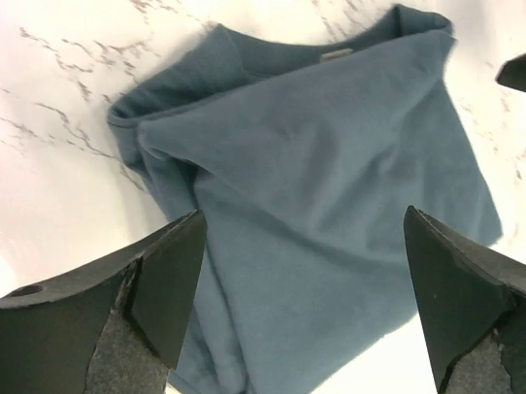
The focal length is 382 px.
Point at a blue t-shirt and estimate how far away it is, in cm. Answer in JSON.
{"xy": [312, 152], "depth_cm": 20.5}
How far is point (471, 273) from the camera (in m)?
0.088
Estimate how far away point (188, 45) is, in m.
0.212
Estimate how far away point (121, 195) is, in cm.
19.8
